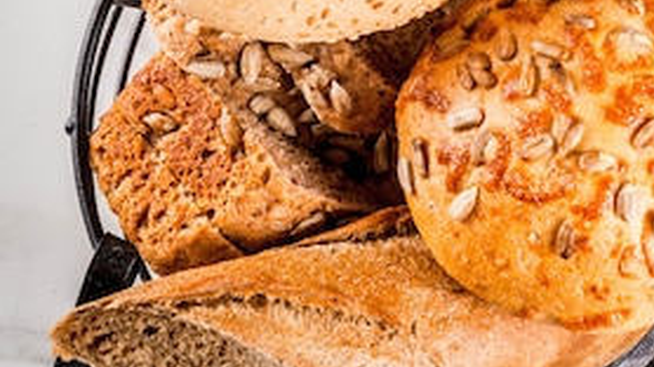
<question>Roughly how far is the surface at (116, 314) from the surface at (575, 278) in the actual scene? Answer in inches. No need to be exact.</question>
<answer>5 in</answer>
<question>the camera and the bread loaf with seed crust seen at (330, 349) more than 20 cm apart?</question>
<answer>Yes</answer>
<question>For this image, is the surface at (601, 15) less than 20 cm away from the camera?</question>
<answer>No</answer>
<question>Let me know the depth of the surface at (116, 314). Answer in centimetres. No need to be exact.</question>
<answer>56 cm</answer>
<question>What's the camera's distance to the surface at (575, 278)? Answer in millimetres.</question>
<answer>542 mm</answer>
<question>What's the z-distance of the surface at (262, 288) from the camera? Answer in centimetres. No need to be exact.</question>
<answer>54 cm</answer>
